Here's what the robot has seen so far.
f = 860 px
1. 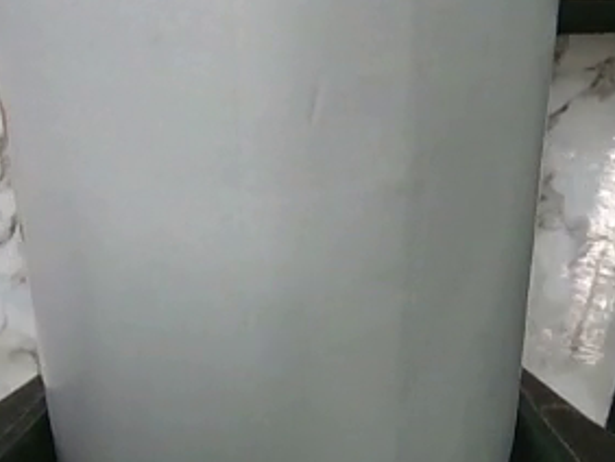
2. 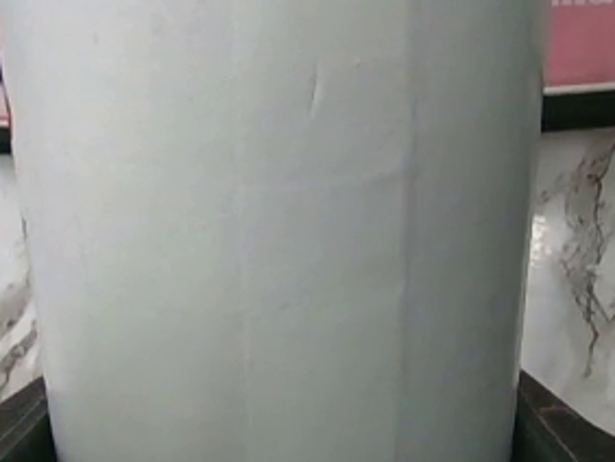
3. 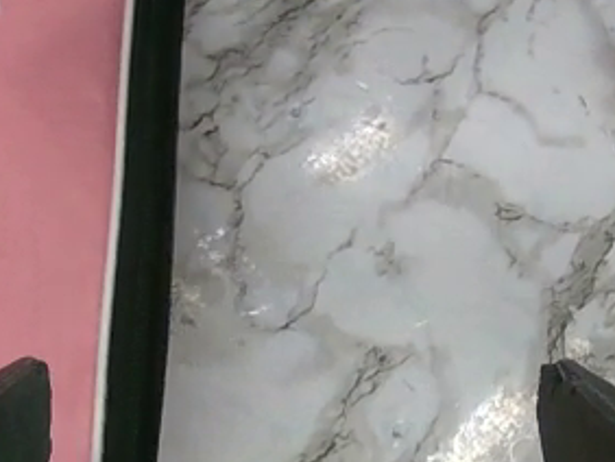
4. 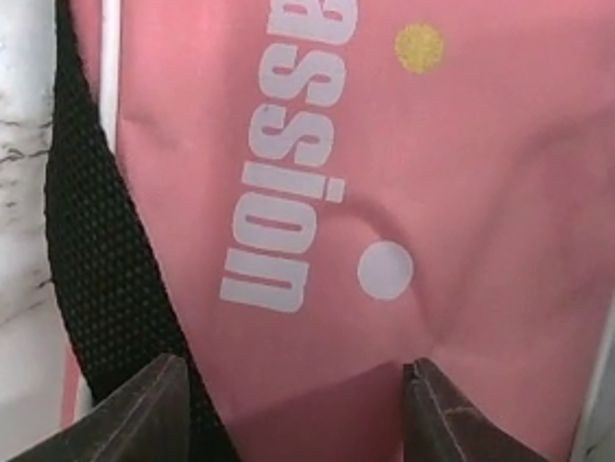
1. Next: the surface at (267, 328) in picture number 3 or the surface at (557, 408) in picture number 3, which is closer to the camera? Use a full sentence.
In the comparison between the surface at (267, 328) in picture number 3 and the surface at (557, 408) in picture number 3, the closer to the camera is the surface at (557, 408) in picture number 3.
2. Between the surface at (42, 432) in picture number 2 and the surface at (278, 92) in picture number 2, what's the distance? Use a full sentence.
The Euclidean distance from the surface at (42, 432) in picture number 2 to the surface at (278, 92) in picture number 2 measures 0.061 m.
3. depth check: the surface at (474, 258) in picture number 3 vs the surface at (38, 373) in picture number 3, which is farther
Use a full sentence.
Ranking the surface at (474, 258) in picture number 3 and the surface at (38, 373) in picture number 3 by depth, the farther comes out as the surface at (474, 258) in picture number 3.
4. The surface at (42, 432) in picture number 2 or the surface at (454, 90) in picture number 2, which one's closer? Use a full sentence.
Between the surface at (454, 90) in picture number 2 and the surface at (42, 432) in picture number 2, the one that comes first in depth is the surface at (454, 90) in picture number 2.
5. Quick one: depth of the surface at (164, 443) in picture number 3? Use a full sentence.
The camera sees the surface at (164, 443) in picture number 3 at a depth of 0.314 m.
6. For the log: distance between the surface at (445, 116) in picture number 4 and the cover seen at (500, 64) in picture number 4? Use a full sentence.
The distance separating the surface at (445, 116) in picture number 4 and the cover seen at (500, 64) in picture number 4 is roughly 0.014 m.
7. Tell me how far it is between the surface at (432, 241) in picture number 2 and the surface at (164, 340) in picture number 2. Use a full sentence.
Measured in 3D, the distance from the surface at (432, 241) in picture number 2 to the surface at (164, 340) in picture number 2 is 0.028 m.
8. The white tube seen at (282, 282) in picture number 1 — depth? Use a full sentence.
The camera sees the white tube seen at (282, 282) in picture number 1 at a depth of 0.080 m.
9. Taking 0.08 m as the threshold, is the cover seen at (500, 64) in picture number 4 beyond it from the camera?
yes
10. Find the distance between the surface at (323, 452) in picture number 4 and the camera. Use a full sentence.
The surface at (323, 452) in picture number 4 lies at roughly 0.153 m from the camera.
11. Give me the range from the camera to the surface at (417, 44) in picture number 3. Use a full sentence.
Relative to the camera, the surface at (417, 44) in picture number 3 sits at a depth of 0.387 m.
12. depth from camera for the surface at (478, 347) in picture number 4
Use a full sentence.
The estimated depth of the surface at (478, 347) in picture number 4 from the camera is 0.158 m.
